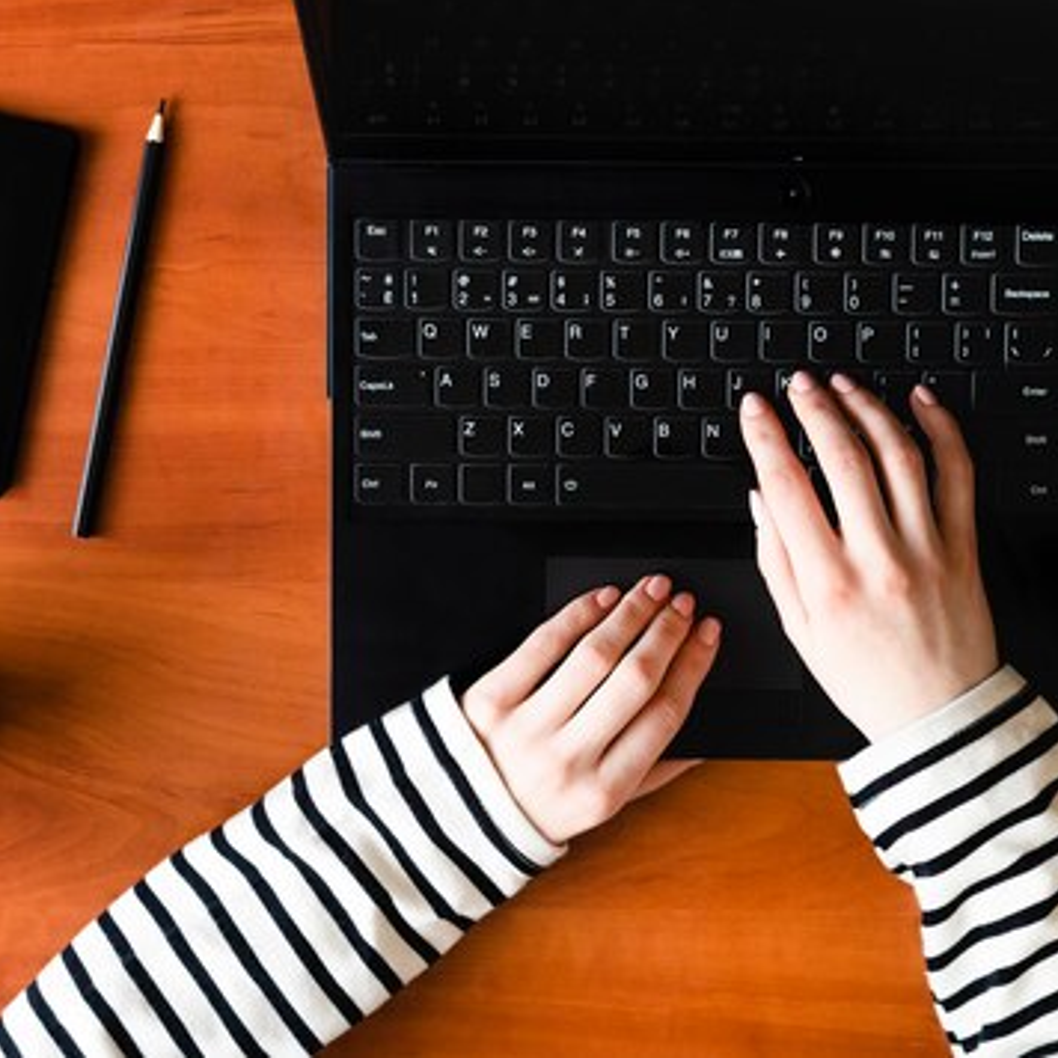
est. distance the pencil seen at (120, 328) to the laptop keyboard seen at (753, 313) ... 24.7 centimeters
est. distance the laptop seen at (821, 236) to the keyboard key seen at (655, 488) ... 11.6 centimeters
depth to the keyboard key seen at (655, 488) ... 83.0 centimeters
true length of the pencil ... 17.5 centimeters
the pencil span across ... 0.7 centimeters
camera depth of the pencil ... 84.6 centimeters
